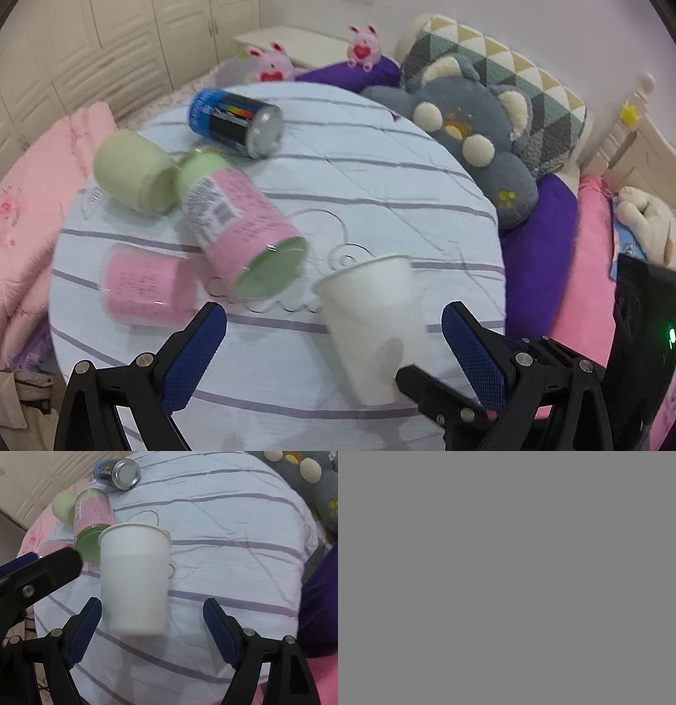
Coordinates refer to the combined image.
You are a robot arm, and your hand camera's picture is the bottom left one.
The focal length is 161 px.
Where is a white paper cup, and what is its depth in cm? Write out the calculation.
Location: (134, 580)
Edges: (134, 522), (139, 635)
Span in the image = √((139 − 134)² + (635 − 522)²) = 113 px
Physical span ≈ 8.8 cm
Depth = focal length × physical span / span in the image = 161 × 8.8 / 113 = 12.5 cm
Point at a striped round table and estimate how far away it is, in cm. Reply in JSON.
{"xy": [232, 525], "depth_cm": 15.2}
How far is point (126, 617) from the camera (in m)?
0.113
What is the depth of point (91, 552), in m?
0.197
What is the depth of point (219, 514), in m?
0.167
